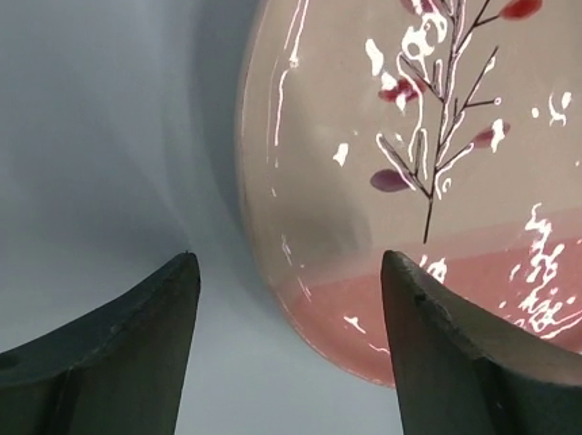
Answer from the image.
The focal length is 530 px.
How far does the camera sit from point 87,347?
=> It's roughly 84 millimeters from the lens.
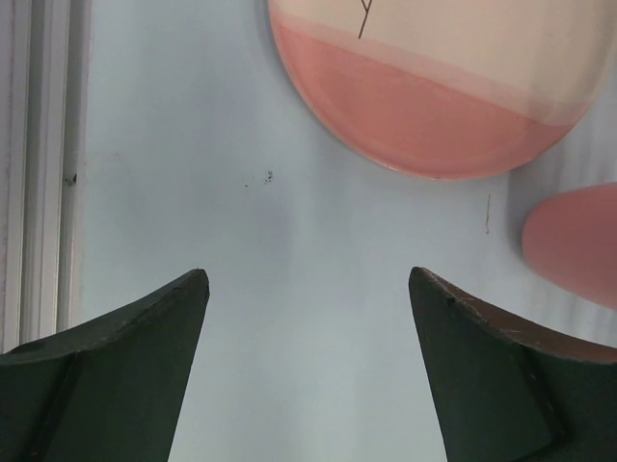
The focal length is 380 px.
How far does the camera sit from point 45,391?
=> It's roughly 60 millimeters from the lens.
